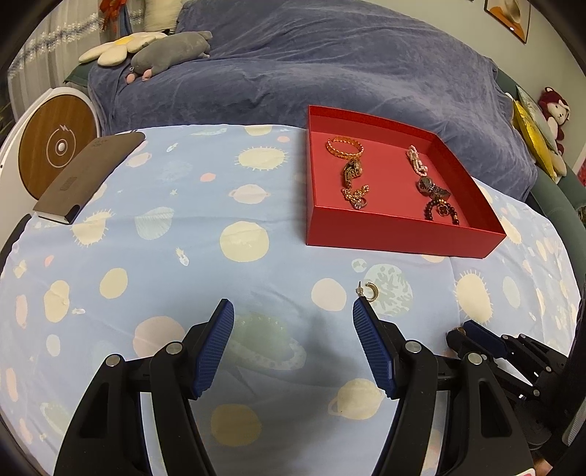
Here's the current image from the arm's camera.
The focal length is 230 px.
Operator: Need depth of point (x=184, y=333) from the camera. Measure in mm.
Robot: 148 millimetres
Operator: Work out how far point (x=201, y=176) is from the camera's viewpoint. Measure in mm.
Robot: 252 millimetres
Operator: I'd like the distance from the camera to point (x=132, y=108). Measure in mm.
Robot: 628 millimetres
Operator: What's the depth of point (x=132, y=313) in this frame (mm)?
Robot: 148 millimetres
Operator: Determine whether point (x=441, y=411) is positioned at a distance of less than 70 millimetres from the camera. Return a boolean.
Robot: false
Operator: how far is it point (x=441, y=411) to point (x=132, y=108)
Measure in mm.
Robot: 1178 millimetres
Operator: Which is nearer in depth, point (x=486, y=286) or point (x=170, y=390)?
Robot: point (x=170, y=390)
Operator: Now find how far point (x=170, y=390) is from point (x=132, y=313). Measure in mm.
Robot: 138 millimetres
